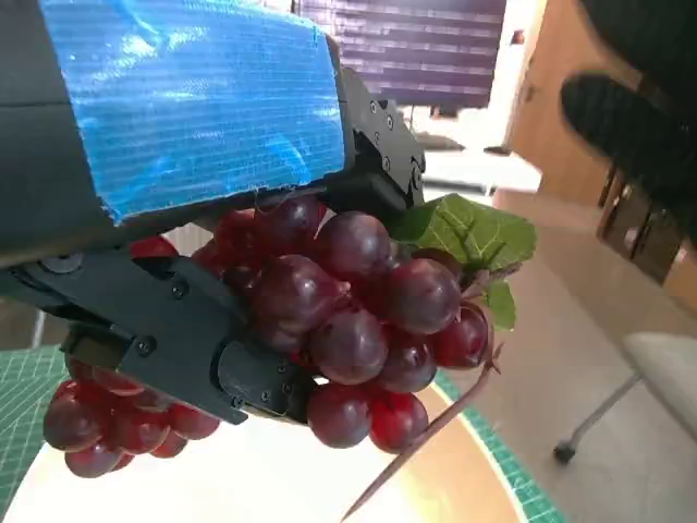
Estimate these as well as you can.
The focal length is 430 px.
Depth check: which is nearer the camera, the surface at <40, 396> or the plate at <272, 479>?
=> plate at <272, 479>
